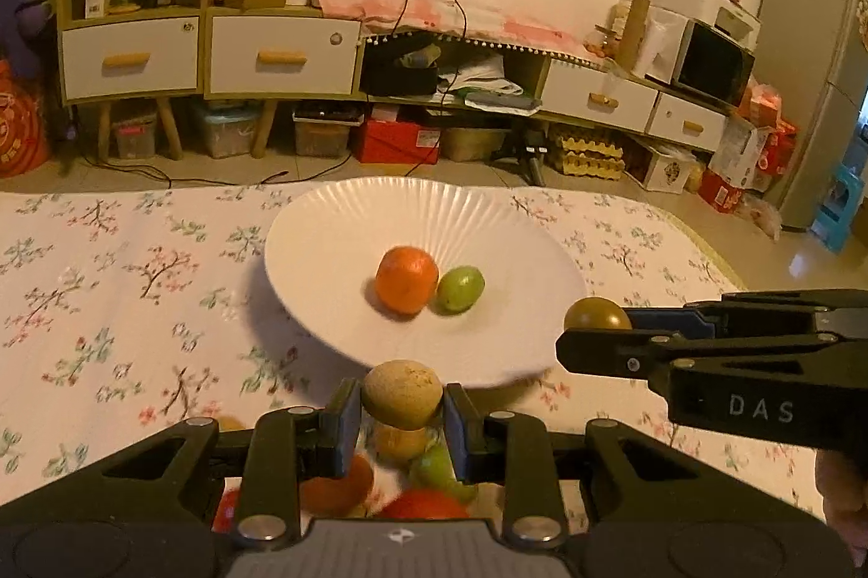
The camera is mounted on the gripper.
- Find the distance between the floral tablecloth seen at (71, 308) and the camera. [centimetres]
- About 25.2 cm
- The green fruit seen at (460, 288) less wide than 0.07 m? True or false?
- True
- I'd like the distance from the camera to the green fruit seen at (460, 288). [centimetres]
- About 29.8 cm
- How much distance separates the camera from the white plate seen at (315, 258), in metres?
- About 0.295 m
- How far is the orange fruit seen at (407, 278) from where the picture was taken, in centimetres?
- About 28.0 cm
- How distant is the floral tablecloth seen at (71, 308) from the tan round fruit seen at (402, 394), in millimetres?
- About 244 mm
